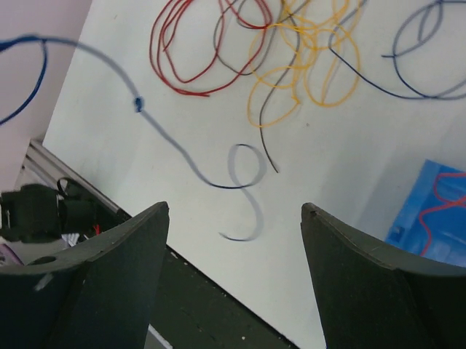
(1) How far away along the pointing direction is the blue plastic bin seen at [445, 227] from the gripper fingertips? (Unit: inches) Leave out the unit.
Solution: 2.1
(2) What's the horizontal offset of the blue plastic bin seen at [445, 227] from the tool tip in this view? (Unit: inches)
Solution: 8.1 to the right
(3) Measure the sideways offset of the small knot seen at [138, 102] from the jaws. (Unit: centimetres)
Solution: 17.5 to the left
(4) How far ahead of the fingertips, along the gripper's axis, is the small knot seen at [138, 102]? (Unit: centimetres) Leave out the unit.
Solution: 34.7
